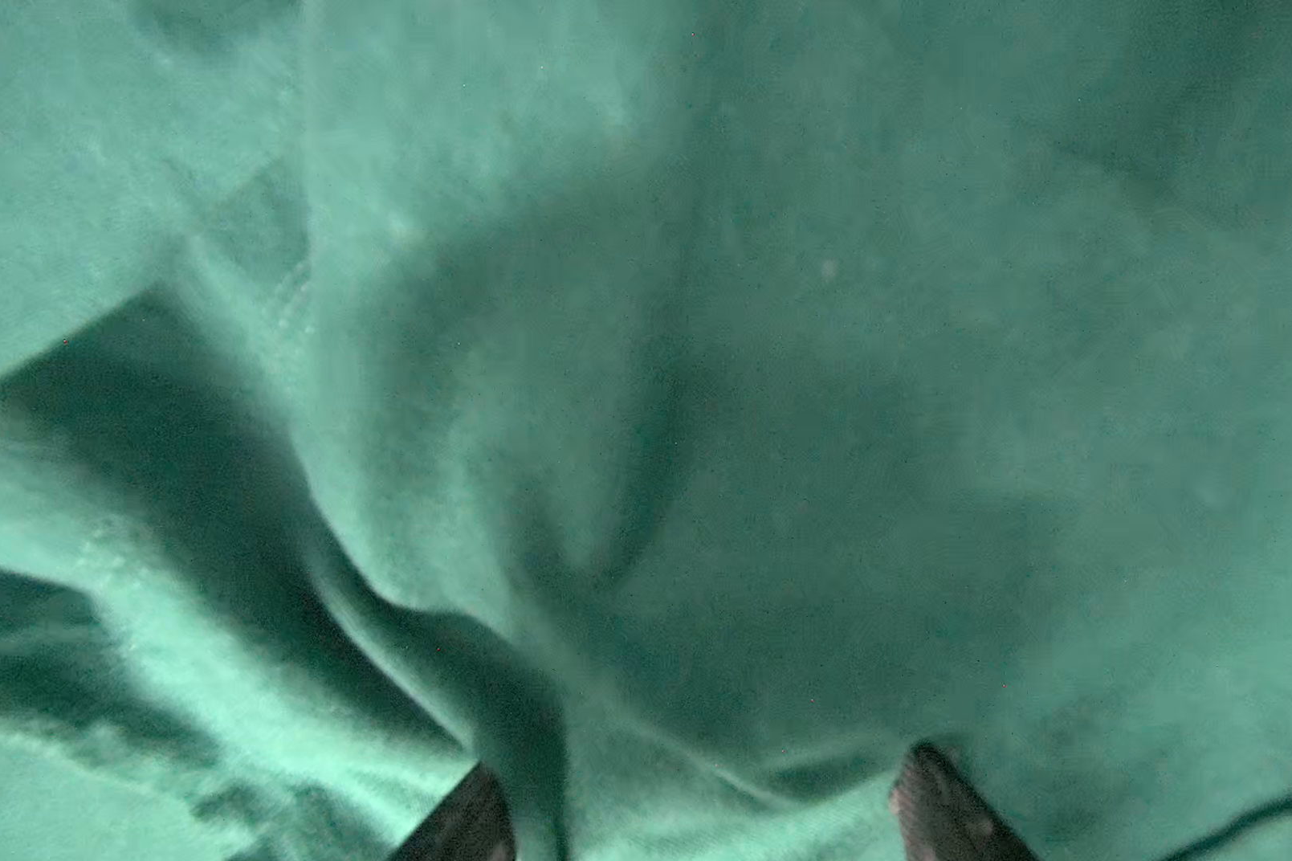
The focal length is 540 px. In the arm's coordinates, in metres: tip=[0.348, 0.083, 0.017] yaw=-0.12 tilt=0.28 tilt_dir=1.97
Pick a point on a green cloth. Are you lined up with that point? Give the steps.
Green cloth: at (992, 416)
Spot straight below the gripper: (711, 778)
Gap right in the image ≈ 0.041 m
Gap up in the image ≈ 0.059 m
Image right, in the arm's axes = (cos(yaw), sin(yaw)) = (cos(-0.12), sin(-0.12)) = (0.993, -0.120)
Image up, in the arm's axes = (-sin(yaw), cos(yaw)) = (0.120, 0.993)
Move = gap right × image right + gap up × image up = 0.041 × (0.993, -0.120) + 0.059 × (0.120, 0.993) = (0.048, 0.054) m
Target = tip + move = (0.348, 0.083) + (0.048, 0.054) = (0.396, 0.137) m
Length of the move = √(0.048² + 0.054²) = 0.072 m
Lined up (within 0.02 m)? 0.072 ≥ 0.02, so no
